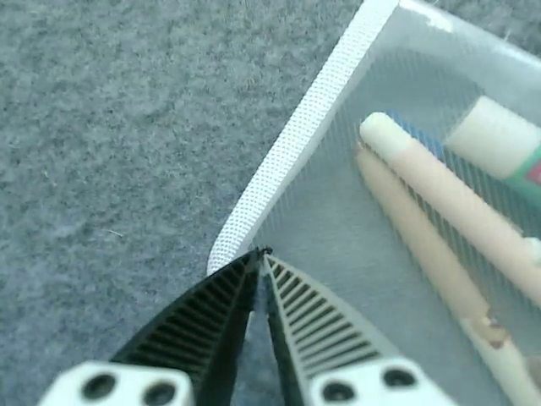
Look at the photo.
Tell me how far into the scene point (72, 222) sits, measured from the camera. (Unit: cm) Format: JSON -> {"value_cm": 15.1}
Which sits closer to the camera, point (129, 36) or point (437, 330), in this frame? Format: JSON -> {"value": "point (437, 330)"}
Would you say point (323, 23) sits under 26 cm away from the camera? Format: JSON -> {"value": true}
